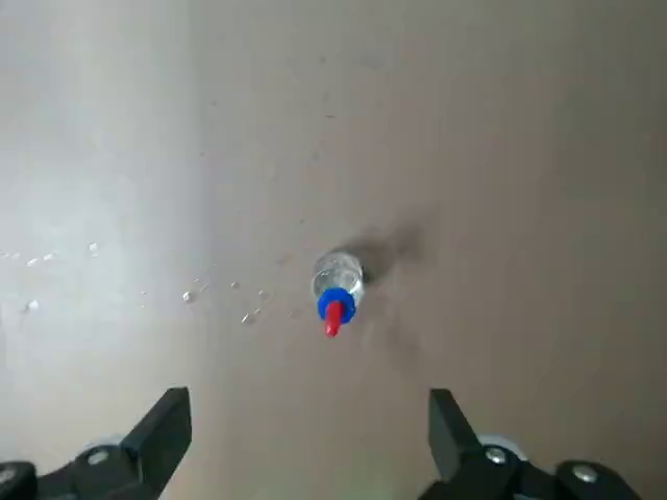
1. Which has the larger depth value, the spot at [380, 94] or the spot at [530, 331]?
spot at [530, 331]
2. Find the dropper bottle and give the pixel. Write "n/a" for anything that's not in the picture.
[337, 290]
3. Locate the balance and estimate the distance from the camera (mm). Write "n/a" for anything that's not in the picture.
n/a
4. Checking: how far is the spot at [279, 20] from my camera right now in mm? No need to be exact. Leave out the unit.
400
